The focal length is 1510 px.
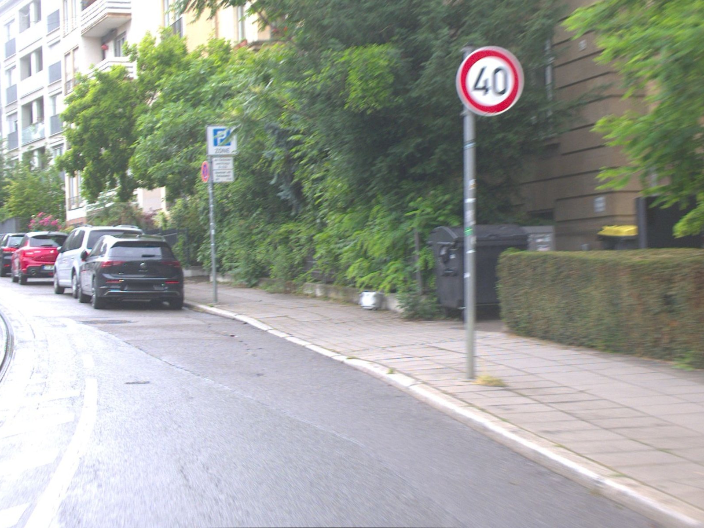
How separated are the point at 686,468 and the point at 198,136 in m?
28.4

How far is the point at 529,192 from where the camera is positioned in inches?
976

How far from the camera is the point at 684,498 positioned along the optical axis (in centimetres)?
832

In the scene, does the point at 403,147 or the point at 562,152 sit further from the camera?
the point at 562,152

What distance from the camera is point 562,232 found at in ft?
91.3

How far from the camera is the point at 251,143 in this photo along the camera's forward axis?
96.4 feet

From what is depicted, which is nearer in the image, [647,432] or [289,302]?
[647,432]

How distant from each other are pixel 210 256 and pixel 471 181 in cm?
1964

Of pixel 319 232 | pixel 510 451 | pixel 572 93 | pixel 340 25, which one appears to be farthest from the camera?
pixel 319 232

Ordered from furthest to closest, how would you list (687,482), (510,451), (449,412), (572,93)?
1. (572,93)
2. (449,412)
3. (510,451)
4. (687,482)

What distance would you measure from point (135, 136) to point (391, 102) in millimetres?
21912

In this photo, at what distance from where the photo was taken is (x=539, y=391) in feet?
45.2

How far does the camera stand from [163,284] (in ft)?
95.6

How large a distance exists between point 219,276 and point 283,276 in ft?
18.8

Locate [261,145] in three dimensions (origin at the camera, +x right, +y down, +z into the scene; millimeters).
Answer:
(-1646, -2139, 27325)

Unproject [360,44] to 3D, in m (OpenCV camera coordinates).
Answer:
(0.14, -3.48, 24.11)

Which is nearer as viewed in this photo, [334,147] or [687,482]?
[687,482]

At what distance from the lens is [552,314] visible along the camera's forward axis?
17265 millimetres

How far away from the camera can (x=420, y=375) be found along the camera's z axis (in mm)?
15805

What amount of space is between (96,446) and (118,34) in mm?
56320

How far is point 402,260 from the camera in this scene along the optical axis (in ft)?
81.4

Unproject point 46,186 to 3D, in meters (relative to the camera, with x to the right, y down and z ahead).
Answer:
(-16.01, -4.04, 78.66)

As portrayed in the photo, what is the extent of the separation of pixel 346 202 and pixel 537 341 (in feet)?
33.6
